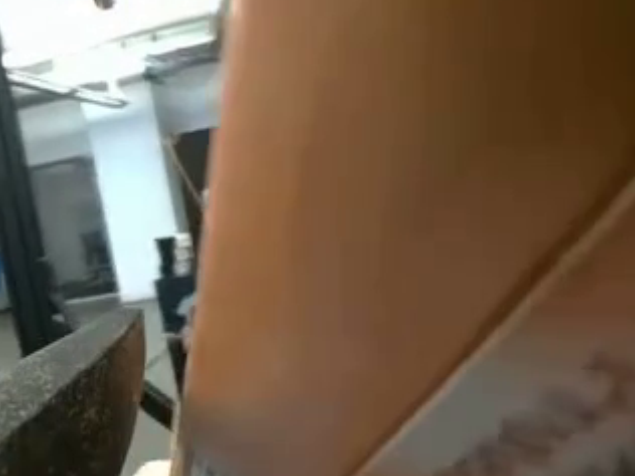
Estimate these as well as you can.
(1) So how far away from us is point (71, 410) in this picture? Tell me briefly.
Solution: Close to 0.076 m.
(2) Point (109, 149) or point (382, 360): which one is nearer the camera? Tell me briefly.
Solution: Point (382, 360), by the look of it.
(3) For this image, is the camera closer to point (143, 17) or not, when compared with point (483, 3)?
Solution: no
(4) Using depth, how far is point (143, 17) from point (71, 410)? Tell me briefly.
Solution: Estimated: 4.461 m.
(5) Can you tell how far point (35, 203) is from the camera? Tell me briefly.
Solution: It's about 0.637 m away.
(6) What's the z-distance of point (25, 328) from the camera? Tell me briefly.
Solution: Estimated at 0.632 m.
(7) Tell me the distance between point (382, 360) and point (483, 3). Tell me briefly.
Solution: They're about 0.040 m apart.
